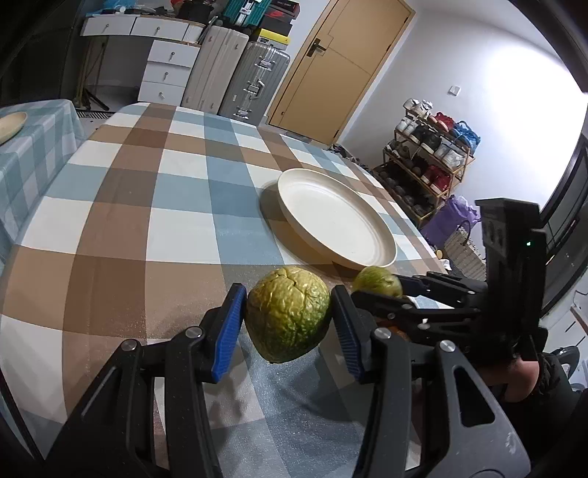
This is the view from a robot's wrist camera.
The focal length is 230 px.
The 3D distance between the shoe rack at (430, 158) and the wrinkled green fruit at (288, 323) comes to 193.9 cm.
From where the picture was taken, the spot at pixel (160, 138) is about 28.8 cm away.
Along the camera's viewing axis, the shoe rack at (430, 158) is 151.6 cm out.
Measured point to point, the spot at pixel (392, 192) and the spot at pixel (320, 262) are 168.1 cm apart.
